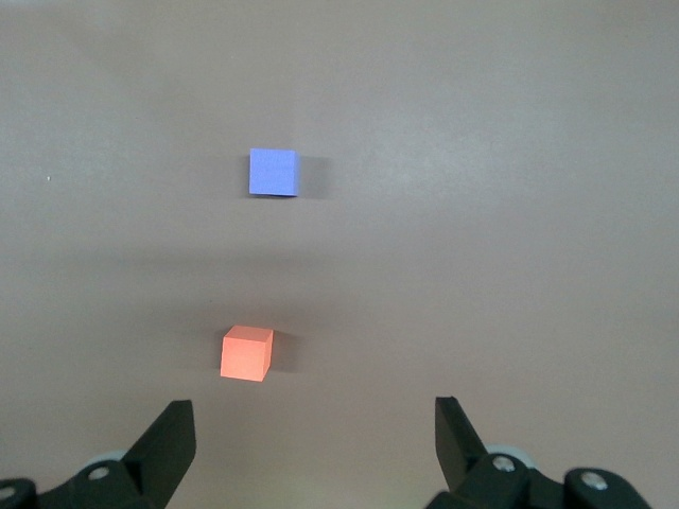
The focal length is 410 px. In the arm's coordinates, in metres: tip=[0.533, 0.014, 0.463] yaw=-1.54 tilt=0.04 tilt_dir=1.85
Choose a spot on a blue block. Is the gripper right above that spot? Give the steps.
Blue block: pixel (274, 169)
Going straight down, the gripper lands at: (344, 257)
Offset right in the image ≈ -0.091 m
Offset up in the image ≈ 0.127 m
Image right, in the arm's axes = (cos(yaw), sin(yaw)) = (cos(-1.54), sin(-1.54)) = (0.031, -1.000)
Image up, in the arm's axes = (-sin(yaw), cos(yaw)) = (1.000, 0.031)
Move = offset right × image right + offset up × image up = -0.091 × (0.031, -1.000) + 0.127 × (1.000, 0.031) = (0.124, 0.095) m
New position = tip + move = (0.533, 0.014) + (0.124, 0.095) = (0.657, 0.109) m
Length of the move = √(0.124² + 0.095²) = 0.156 m
Lined up (within 0.02 m)? 0.156 ≥ 0.02, so no
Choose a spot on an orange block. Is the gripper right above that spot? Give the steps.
Orange block: pixel (246, 347)
Going straight down, the gripper lands at: (344, 257)
Offset right in the image ≈ -0.139 m
Offset up in the image ≈ -0.121 m
Image right, in the arm's axes = (cos(yaw), sin(yaw)) = (cos(-1.54), sin(-1.54)) = (0.031, -1.000)
Image up, in the arm's axes = (-sin(yaw), cos(yaw)) = (1.000, 0.031)
Move = offset right × image right + offset up × image up = -0.139 × (0.031, -1.000) + (-0.121) × (1.000, 0.031) = (-0.125, 0.135) m
New position = tip + move = (0.533, 0.014) + (-0.125, 0.135) = (0.408, 0.149) m
Length of the move = √((-0.125)² + 0.135²) = 0.184 m
Lined up (within 0.02 m)? 0.184 ≥ 0.02, so no
